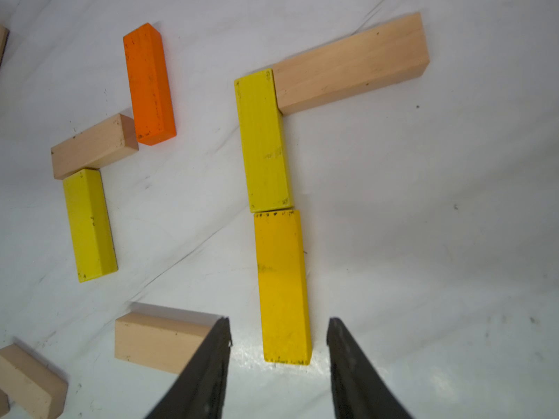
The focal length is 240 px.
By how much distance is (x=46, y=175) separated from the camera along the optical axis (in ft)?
0.78

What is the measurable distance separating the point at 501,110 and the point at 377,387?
151 millimetres

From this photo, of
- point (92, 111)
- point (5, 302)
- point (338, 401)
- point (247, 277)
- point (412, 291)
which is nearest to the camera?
point (338, 401)

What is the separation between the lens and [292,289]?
14.7 centimetres

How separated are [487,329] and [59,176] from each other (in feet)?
1.11

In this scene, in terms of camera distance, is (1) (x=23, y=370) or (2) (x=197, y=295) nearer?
(2) (x=197, y=295)

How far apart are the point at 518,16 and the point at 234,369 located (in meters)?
0.27

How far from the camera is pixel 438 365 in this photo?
0.14m

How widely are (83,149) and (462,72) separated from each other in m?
0.29

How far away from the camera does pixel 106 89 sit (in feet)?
0.71

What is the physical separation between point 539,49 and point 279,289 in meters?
0.19

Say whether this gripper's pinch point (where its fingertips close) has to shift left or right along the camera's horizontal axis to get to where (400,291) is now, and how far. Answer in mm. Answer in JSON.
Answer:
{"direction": "right", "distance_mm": 73}

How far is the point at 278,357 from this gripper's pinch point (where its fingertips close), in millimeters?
66

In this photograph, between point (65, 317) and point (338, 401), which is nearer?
point (338, 401)

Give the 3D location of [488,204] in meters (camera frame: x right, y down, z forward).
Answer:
(0.116, -0.003, 0.132)

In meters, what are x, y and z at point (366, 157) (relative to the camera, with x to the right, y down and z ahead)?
(0.055, -0.031, 0.149)

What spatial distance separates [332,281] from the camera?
0.507ft

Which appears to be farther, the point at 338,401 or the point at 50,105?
the point at 50,105

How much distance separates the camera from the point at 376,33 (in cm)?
13.5

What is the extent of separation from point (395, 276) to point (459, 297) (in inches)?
1.33

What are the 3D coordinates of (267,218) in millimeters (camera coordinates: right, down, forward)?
(-8, 5, 153)

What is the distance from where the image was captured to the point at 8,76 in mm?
259

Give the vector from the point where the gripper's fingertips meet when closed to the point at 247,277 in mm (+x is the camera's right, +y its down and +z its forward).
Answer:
(-23, -1, 75)

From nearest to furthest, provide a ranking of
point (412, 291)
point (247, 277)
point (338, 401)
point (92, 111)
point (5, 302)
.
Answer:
point (338, 401), point (412, 291), point (247, 277), point (92, 111), point (5, 302)

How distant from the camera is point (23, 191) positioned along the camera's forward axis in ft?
0.81

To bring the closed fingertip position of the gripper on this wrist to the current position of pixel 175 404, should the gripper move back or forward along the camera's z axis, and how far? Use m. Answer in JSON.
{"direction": "back", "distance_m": 0.035}

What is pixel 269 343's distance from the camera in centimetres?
15.1
